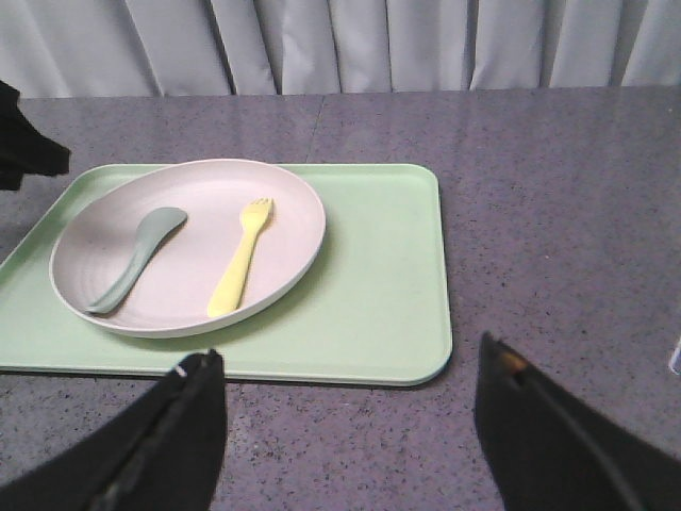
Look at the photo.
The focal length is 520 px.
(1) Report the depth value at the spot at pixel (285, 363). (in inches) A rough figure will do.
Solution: I'd say 14 in.
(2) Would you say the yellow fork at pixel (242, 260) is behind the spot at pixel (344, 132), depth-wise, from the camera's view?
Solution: no
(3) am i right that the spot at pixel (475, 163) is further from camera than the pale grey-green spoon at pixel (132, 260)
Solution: yes
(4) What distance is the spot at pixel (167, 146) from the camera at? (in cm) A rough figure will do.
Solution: 62 cm.
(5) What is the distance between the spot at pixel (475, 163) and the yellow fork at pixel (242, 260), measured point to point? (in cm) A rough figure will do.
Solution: My estimate is 27 cm.
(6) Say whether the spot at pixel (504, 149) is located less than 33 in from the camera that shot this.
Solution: yes
